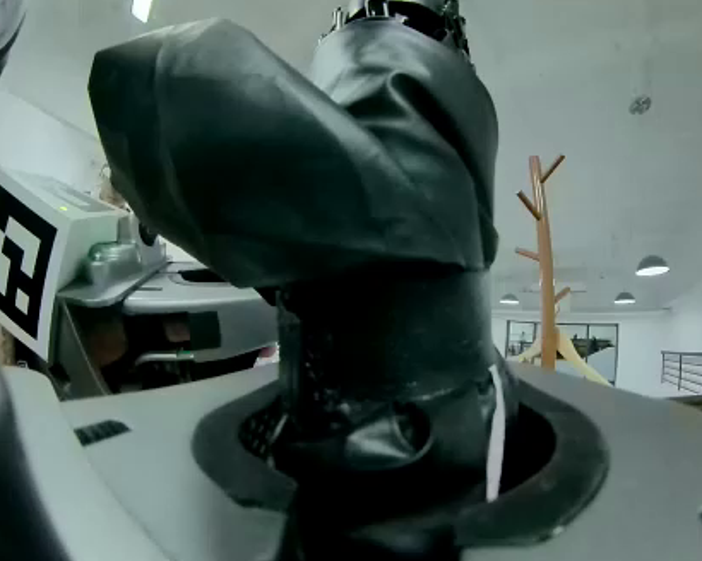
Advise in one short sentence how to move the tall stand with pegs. Hold it upright by its central pole rather than by its pegs.
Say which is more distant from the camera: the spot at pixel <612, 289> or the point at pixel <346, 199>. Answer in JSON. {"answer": "spot at pixel <612, 289>"}
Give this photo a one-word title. Robotics
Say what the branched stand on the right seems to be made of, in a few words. Brown wood
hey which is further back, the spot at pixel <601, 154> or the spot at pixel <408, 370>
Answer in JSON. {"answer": "spot at pixel <601, 154>"}
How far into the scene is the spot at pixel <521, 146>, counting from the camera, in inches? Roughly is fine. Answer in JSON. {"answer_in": 98}
